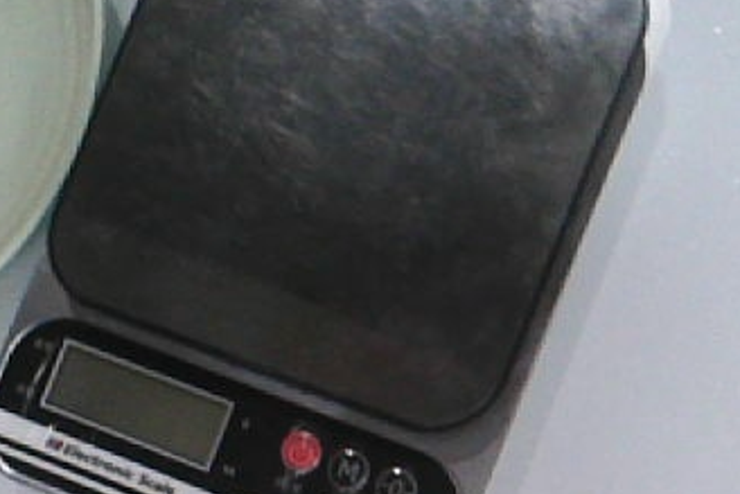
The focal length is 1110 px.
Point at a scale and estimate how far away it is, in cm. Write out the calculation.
Pixel: (364, 107)
Edge pixels: (86, 130), (551, 310)
Size in pixels = sqrt((551 - 86)**2 + (310 - 130)**2) = 499 px
Actual size ~ 14.0 cm
Distance = focal length * actual size / size in pixels = 1110 * 14.0 / 499 = 31.1 cm
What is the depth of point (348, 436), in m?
0.313
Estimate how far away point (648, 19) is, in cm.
30.5
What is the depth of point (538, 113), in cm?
30.2
